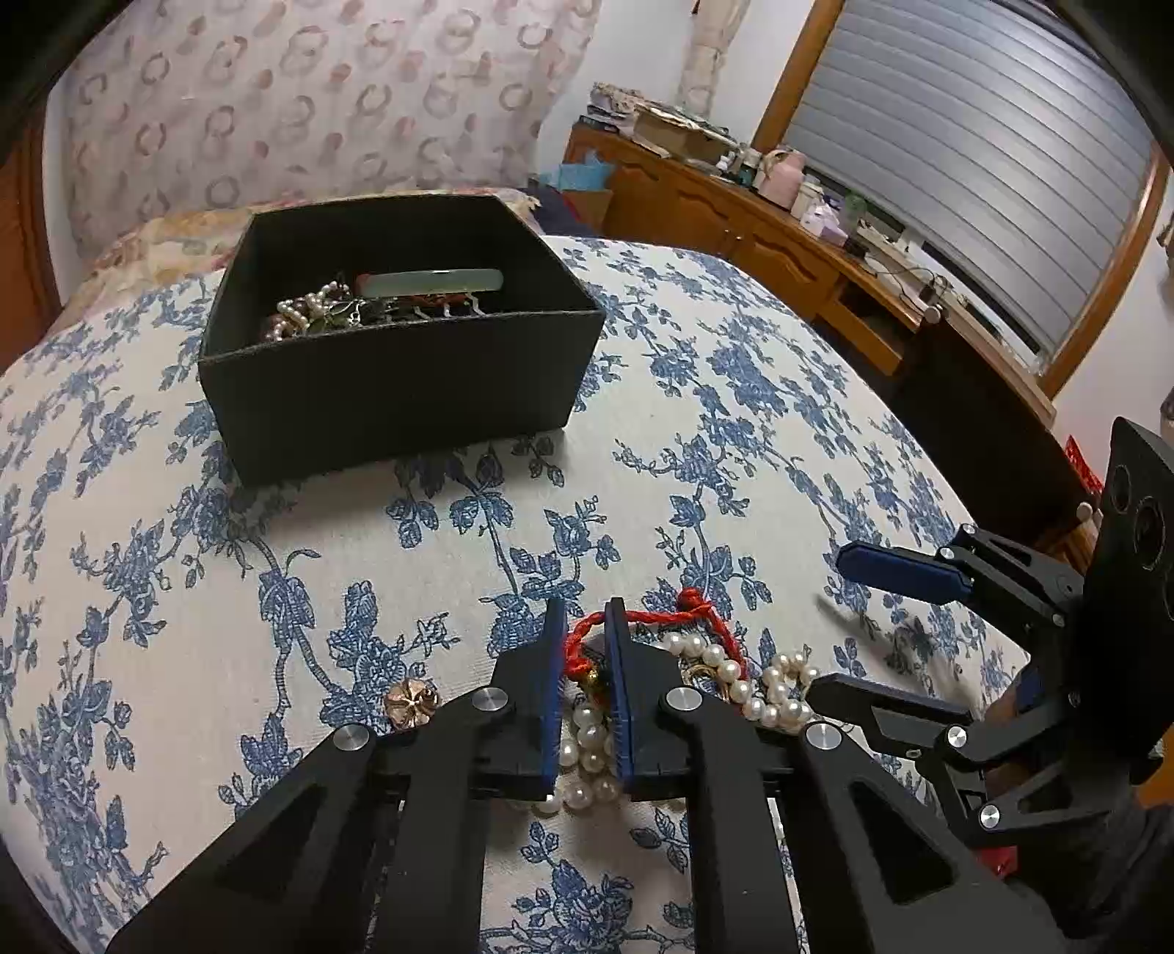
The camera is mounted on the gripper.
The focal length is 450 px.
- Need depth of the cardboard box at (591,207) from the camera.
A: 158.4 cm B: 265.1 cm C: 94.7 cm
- A
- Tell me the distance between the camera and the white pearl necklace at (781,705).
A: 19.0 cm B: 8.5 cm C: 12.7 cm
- C
